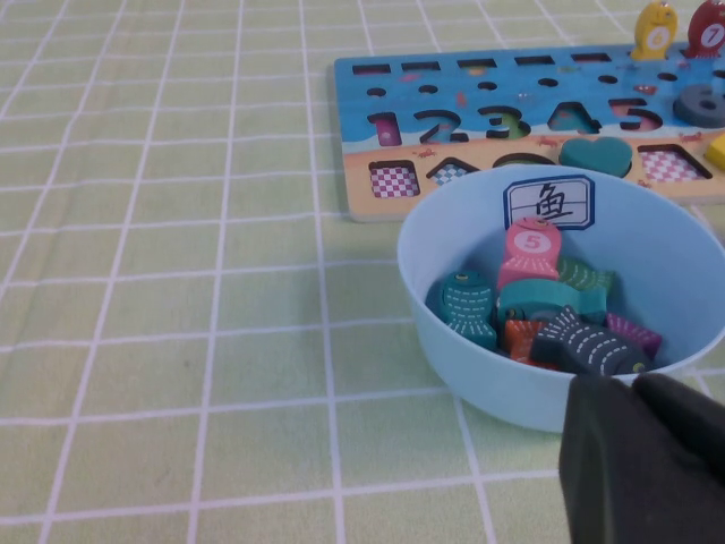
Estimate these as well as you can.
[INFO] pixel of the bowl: (487, 375)
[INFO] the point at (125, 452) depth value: 25.1cm
